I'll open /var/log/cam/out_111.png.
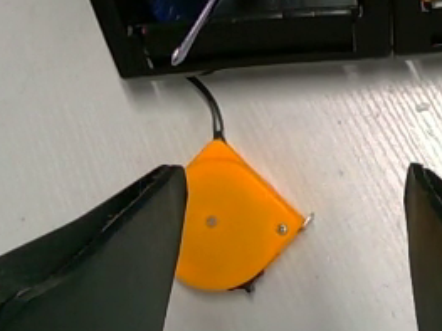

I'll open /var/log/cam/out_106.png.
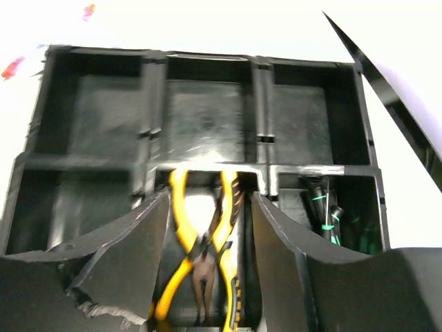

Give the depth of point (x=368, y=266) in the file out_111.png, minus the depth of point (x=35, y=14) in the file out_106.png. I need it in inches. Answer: -3.9 inches
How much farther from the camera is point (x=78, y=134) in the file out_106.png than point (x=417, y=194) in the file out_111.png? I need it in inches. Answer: 8.5 inches
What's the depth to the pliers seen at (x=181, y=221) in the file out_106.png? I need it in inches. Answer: 10.2 inches
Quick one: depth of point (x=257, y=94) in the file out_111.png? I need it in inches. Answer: 12.3 inches
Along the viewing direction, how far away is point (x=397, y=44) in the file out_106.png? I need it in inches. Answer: 15.2 inches
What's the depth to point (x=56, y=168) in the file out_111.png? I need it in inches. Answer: 13.0 inches
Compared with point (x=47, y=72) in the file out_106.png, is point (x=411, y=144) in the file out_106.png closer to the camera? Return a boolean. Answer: false
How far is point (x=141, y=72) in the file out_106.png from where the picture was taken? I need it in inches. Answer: 14.4 inches
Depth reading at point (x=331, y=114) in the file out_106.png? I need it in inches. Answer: 14.8 inches
